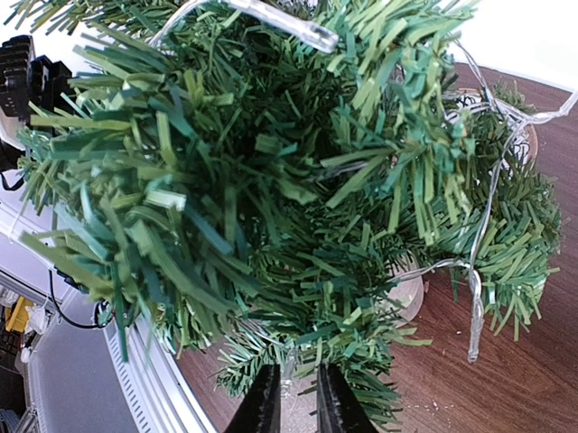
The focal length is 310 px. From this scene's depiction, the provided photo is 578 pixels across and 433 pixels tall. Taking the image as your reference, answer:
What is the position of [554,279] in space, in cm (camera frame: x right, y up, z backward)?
(27.1, -6.7, -23.3)

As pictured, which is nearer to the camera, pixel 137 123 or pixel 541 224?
pixel 137 123

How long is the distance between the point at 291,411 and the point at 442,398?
16.0cm

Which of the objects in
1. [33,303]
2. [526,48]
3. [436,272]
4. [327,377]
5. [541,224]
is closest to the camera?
[327,377]

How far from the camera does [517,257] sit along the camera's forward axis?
0.320 feet

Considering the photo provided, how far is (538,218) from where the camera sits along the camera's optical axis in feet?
0.340

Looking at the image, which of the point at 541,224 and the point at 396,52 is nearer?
the point at 396,52

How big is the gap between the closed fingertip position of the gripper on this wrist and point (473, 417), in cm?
24.1

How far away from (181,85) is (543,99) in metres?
0.521

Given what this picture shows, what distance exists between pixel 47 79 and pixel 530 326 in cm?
48.0

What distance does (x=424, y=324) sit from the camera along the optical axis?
281 mm

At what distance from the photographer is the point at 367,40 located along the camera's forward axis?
69mm

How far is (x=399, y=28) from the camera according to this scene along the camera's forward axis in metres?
0.060

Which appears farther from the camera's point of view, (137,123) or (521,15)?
(521,15)

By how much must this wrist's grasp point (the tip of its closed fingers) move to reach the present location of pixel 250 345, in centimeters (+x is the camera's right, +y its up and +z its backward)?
(-2.8, -2.7, -8.6)

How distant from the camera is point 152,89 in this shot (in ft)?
0.205

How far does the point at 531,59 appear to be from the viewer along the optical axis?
37.0 centimetres

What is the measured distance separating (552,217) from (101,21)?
0.210 meters

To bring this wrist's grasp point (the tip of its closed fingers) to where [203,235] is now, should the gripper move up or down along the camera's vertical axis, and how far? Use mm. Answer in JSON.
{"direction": "up", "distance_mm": 50}

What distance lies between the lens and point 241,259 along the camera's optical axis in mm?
66

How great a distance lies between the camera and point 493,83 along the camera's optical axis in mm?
406

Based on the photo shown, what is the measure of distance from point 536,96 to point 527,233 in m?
0.429

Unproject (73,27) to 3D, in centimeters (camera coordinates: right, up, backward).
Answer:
(-8.9, 7.6, -8.5)

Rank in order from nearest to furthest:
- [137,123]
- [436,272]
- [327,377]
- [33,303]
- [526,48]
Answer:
[137,123] → [327,377] → [436,272] → [526,48] → [33,303]

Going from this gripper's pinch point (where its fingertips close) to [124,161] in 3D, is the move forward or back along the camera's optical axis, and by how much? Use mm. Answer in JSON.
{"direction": "back", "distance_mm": 38}

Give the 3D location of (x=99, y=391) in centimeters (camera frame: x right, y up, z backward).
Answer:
(-35.3, -32.2, -41.6)

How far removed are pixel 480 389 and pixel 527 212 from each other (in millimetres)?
214
